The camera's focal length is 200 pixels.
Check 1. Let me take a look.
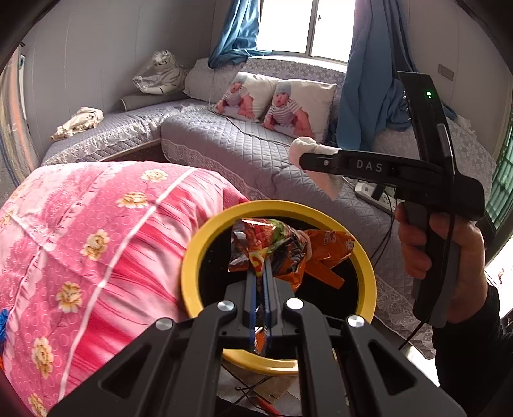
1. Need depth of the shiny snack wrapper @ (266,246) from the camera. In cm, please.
12.6
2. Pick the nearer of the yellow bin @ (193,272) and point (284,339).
point (284,339)
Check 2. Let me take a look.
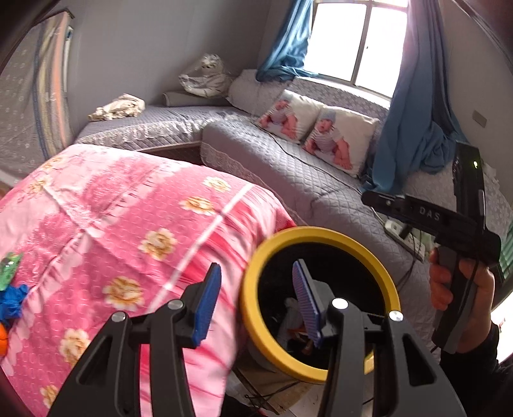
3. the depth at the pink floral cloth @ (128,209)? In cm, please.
26.3
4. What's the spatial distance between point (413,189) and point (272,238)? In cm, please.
95.0
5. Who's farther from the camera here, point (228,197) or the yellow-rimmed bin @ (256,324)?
point (228,197)
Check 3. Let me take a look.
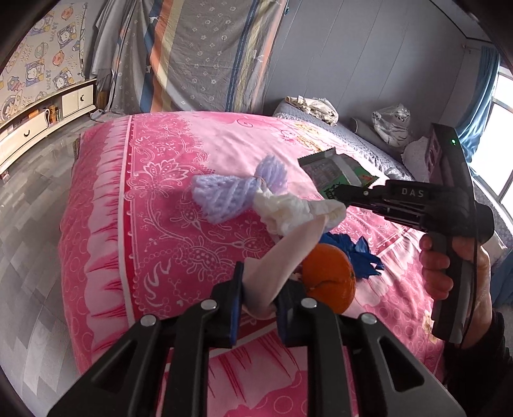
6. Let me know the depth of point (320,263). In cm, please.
13.7
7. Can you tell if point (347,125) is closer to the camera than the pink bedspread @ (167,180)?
No
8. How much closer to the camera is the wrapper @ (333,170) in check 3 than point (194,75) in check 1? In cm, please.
137.6
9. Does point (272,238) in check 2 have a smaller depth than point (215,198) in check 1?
Yes
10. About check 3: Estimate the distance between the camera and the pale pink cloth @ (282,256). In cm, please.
9.4
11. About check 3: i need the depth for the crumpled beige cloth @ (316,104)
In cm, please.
148.3
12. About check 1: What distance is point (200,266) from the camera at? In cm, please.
25.2
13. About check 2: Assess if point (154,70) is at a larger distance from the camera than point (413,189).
Yes
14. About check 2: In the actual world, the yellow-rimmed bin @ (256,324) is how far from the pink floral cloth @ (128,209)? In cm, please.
25.2
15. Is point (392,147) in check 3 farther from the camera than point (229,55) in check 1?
Yes
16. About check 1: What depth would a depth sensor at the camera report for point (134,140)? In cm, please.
105.5
